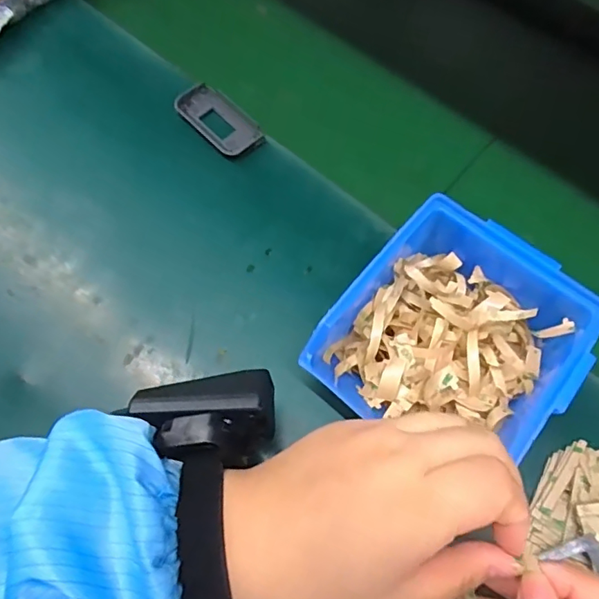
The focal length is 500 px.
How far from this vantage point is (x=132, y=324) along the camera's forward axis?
33.5 cm

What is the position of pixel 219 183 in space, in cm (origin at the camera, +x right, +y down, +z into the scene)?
(-6.0, -8.7, 37.8)

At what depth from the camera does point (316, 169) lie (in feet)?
1.28

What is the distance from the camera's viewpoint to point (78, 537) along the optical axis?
202 millimetres

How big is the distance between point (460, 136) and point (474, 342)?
0.709 ft

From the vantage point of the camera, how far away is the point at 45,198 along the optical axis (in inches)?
14.69

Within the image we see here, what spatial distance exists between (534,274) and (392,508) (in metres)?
0.18

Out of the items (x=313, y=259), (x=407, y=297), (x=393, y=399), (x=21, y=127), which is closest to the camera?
(x=393, y=399)

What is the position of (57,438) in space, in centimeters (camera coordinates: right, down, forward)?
(-10.8, 6.2, 22.5)

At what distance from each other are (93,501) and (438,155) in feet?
1.16

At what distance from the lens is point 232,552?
0.677ft

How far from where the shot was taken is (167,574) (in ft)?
0.64

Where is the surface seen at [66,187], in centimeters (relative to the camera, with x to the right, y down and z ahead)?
(-17.5, -8.4, 37.8)

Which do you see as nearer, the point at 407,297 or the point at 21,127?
the point at 407,297

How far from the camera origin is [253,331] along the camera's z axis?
1.102ft

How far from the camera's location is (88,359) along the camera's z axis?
324 mm

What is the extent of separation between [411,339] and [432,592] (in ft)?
0.43

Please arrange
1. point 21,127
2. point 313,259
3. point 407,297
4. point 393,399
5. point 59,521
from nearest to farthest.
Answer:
1. point 59,521
2. point 393,399
3. point 407,297
4. point 313,259
5. point 21,127

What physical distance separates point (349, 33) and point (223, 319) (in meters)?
0.65

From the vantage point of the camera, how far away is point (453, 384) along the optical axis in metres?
0.28

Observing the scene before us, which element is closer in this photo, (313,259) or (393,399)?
(393,399)

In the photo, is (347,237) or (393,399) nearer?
(393,399)

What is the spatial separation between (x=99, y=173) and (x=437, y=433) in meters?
0.31
